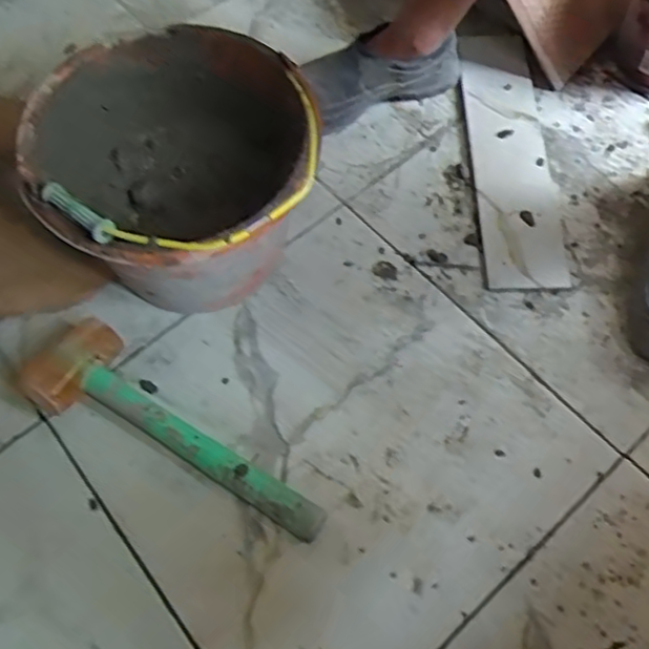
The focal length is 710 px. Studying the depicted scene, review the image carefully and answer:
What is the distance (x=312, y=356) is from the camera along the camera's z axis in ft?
2.433

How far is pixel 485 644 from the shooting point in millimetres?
623

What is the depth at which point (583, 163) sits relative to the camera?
0.849 metres

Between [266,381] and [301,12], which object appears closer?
[266,381]

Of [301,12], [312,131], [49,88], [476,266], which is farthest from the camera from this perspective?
[301,12]

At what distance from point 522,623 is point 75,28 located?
963mm

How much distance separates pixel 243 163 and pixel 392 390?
312 mm

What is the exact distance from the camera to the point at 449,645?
625mm

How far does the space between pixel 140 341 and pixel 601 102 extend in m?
0.648

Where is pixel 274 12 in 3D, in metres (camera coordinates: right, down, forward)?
(-0.072, -0.448, 0.977)

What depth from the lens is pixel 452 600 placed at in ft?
2.099

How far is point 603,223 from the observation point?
0.807 meters

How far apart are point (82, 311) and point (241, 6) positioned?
0.555 meters

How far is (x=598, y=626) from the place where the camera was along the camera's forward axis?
62.5cm

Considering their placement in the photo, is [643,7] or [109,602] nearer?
[109,602]

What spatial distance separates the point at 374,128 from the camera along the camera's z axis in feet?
2.902

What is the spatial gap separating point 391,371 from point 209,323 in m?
0.204

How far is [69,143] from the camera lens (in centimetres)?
70.2

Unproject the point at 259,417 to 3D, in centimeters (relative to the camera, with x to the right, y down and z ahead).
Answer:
(-6.5, 9.2, 71.5)

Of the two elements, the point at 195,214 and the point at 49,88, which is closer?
the point at 49,88

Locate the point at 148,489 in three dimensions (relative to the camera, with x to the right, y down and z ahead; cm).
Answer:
(-17.2, 16.0, 70.6)

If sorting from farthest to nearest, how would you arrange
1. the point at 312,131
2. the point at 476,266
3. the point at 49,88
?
the point at 476,266, the point at 49,88, the point at 312,131

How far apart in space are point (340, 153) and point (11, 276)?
417 millimetres
